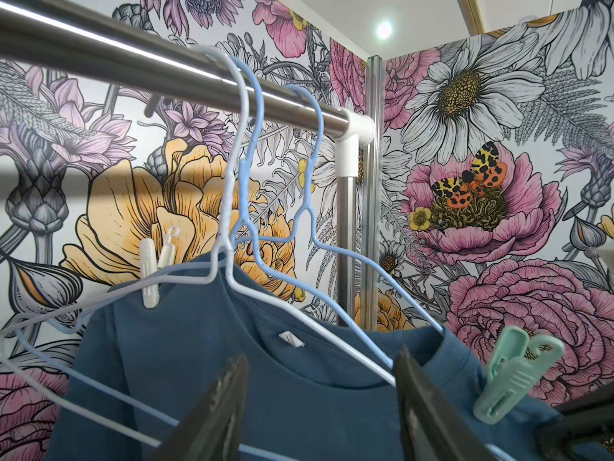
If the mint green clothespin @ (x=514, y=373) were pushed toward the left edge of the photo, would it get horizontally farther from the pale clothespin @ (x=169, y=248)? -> no
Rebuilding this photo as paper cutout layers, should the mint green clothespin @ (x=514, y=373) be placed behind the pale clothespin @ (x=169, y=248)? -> no
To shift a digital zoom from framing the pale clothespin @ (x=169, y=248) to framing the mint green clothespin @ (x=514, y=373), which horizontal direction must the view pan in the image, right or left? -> right
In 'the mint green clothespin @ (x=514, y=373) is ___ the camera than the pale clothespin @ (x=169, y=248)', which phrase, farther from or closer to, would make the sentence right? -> closer to
